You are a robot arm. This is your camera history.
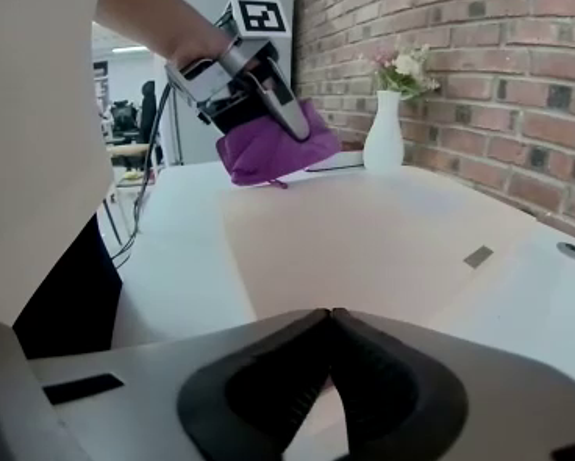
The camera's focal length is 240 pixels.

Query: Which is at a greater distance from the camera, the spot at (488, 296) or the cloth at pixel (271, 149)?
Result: cloth at pixel (271, 149)
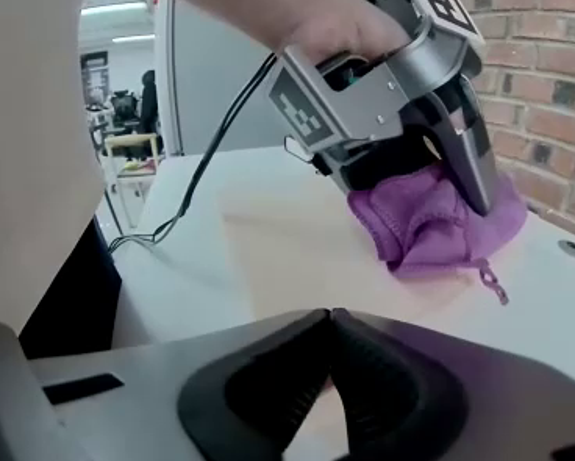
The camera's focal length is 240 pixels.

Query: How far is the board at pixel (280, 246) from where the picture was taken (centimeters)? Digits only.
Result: 30.3
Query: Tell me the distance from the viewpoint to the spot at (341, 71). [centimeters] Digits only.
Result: 11.5
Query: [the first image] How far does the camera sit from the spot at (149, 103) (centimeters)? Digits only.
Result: 217.9
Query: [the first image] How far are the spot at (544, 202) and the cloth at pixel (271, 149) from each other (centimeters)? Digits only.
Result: 51.4
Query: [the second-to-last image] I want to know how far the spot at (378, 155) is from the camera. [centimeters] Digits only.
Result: 53.8
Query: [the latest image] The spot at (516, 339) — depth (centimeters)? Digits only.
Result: 15.3
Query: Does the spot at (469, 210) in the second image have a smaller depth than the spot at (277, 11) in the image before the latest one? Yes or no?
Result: yes
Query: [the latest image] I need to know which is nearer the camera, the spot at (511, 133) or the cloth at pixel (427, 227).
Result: cloth at pixel (427, 227)
